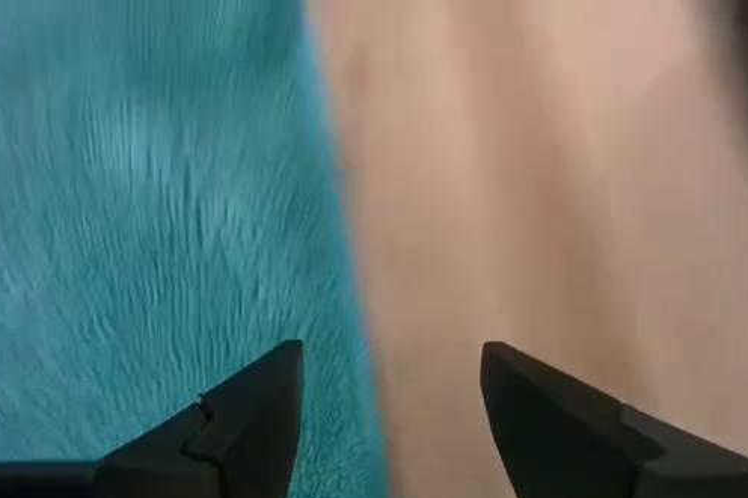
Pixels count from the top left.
Along the hand's own axes, what displacement gets it to the teal cloth located at (106, 243)? left by 0.079 metres; up by 0.017 metres; forward by 0.036 metres
